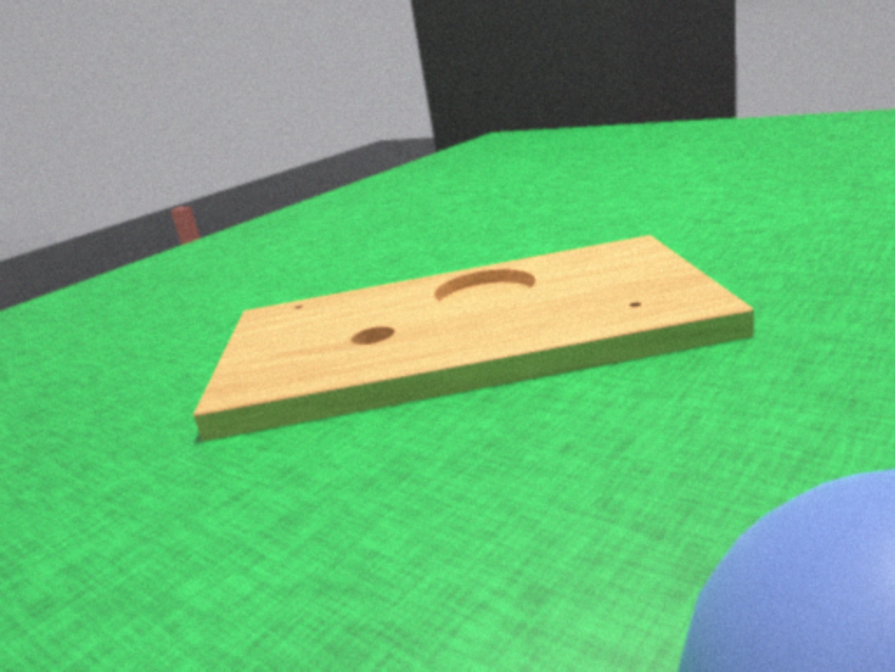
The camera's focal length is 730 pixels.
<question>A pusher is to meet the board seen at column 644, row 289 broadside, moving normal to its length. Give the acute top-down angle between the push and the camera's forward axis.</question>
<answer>5°</answer>
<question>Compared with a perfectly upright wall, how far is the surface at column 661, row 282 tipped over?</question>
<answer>90°</answer>
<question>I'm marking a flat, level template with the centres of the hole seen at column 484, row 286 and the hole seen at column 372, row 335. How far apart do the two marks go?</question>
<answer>0.06 m</answer>
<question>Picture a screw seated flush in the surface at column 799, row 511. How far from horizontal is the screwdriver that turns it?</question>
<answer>53°</answer>
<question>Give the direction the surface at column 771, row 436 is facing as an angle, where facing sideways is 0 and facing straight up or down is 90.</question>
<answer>90°</answer>
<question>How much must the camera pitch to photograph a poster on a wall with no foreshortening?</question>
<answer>23°</answer>
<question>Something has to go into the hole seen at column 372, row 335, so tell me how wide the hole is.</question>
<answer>0.02 m</answer>
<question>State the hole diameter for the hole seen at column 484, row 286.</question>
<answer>0.04 m</answer>
